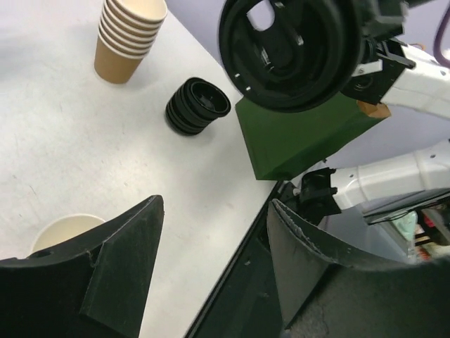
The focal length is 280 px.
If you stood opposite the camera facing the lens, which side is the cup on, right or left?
right
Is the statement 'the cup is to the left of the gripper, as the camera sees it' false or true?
true
